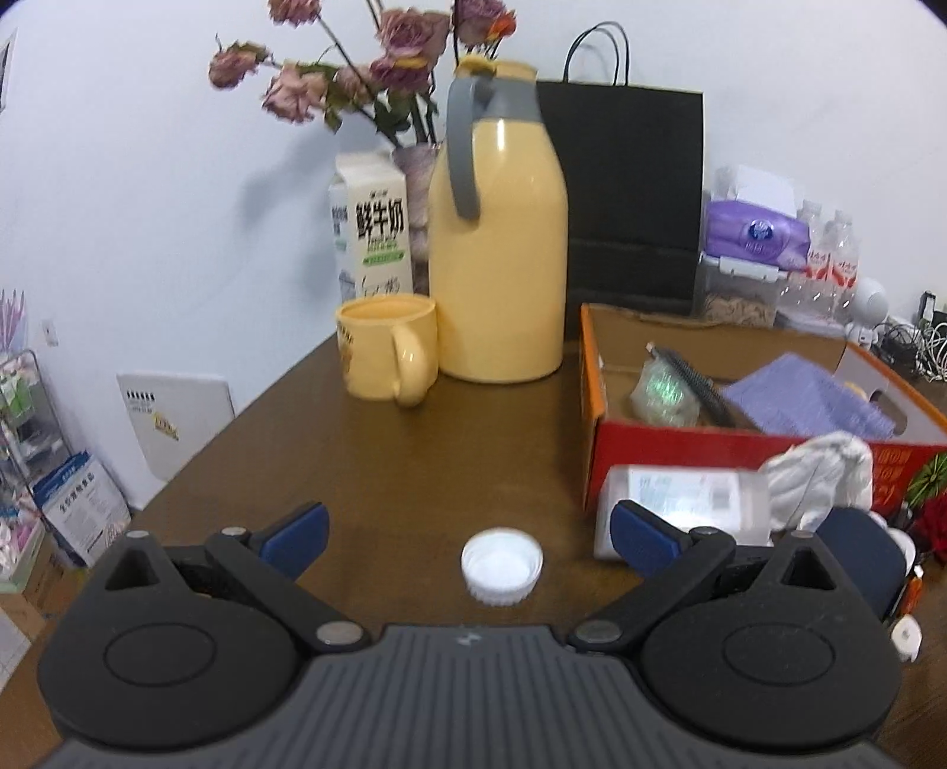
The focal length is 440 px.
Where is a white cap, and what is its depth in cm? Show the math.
Position in the image: (502, 565)
Opposite edges: (460, 566), (542, 566)
Size in the image = 542 - 460 = 82 px
Physical size ≈ 4.0 cm
Distance from the camera = focal length · physical size / size in the image = 440 · 4.0 / 82 = 21.5 cm
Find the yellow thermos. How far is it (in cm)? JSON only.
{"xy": [498, 267], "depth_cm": 37.7}
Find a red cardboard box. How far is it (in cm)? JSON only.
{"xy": [681, 438], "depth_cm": 21.4}
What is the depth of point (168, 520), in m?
0.248
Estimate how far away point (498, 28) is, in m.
0.299
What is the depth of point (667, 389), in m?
0.315
